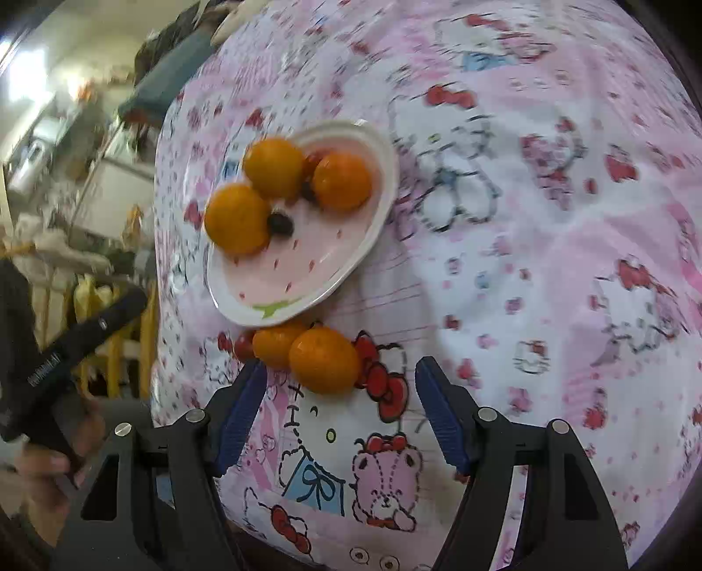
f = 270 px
Q: Camera distance of the point at column 402, row 417?
A: Approximately 140 mm.
Q: How much distance separates the camera from the point at column 532, row 231?
A: Approximately 123 mm.
Q: distance camera the point at column 204, row 323
A: Approximately 264 mm.
Q: Report the depth value at the point at column 568, row 274.
A: Approximately 107 mm.
Q: Camera-to-point at column 307, row 259 range?
A: Approximately 211 mm.
